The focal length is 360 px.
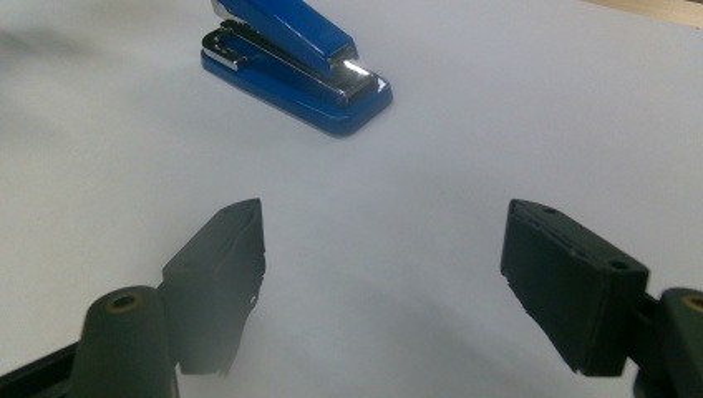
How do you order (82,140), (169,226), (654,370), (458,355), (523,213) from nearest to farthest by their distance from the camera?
(654,370) → (523,213) → (458,355) → (169,226) → (82,140)

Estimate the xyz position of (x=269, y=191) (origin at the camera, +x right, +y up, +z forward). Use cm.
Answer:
(-3.9, 0.3, 17.2)

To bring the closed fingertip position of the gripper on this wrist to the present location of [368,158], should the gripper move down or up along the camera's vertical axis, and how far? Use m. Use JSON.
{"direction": "up", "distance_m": 0.027}

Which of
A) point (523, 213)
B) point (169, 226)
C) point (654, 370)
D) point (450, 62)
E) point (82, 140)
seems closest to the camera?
point (654, 370)

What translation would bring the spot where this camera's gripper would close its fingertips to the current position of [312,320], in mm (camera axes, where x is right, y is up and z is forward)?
(-23, -38, 20)

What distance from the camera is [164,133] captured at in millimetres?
202

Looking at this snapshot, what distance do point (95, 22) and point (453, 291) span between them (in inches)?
13.63

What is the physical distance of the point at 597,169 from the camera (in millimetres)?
173

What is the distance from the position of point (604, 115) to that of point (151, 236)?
0.240 m

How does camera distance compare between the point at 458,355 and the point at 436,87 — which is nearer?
the point at 458,355

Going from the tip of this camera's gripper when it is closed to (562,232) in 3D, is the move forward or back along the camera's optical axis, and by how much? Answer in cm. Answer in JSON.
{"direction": "back", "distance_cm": 3.6}

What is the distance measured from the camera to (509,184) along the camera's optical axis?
0.169 metres

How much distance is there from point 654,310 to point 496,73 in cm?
19.5

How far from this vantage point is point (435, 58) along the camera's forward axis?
0.239 m

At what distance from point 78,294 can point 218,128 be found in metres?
0.104

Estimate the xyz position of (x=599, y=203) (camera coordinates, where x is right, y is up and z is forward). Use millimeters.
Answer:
(111, -2, 161)

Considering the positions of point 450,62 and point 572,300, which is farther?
point 450,62

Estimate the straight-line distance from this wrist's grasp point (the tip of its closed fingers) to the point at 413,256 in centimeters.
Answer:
4.3

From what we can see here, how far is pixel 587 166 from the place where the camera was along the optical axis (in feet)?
0.572

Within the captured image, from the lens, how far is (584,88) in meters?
0.213

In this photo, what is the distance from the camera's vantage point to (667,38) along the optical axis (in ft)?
0.798

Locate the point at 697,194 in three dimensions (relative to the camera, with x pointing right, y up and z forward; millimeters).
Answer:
(156, 2, 161)

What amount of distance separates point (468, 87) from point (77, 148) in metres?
0.227

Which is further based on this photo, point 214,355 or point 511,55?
point 511,55

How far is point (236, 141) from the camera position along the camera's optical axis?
0.195m

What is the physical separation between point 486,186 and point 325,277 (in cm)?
8.6

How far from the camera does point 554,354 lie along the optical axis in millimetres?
121
